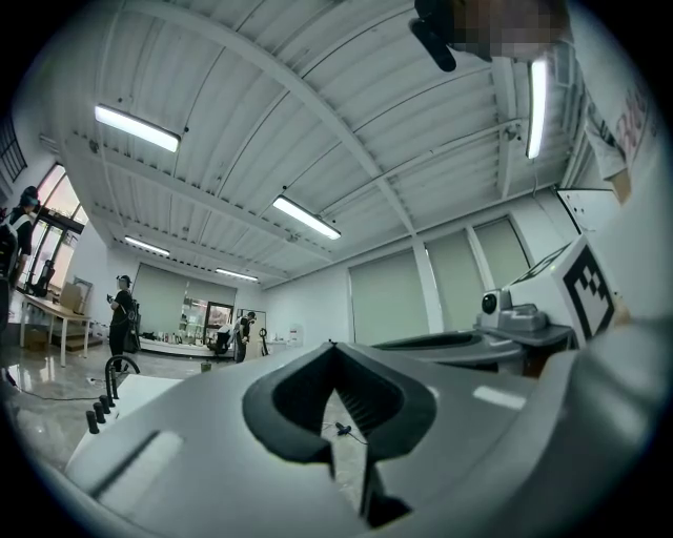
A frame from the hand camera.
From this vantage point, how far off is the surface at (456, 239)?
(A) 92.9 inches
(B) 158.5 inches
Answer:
A
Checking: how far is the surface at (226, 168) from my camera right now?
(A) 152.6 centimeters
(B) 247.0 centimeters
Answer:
A
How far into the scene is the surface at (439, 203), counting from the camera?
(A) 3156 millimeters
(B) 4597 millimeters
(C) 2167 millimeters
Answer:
C
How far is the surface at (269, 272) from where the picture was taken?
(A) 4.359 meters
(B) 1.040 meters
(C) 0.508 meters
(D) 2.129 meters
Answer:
A
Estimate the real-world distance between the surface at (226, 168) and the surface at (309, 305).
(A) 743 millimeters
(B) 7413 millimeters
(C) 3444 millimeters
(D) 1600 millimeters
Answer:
C
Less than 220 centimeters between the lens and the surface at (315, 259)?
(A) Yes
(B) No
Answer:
B
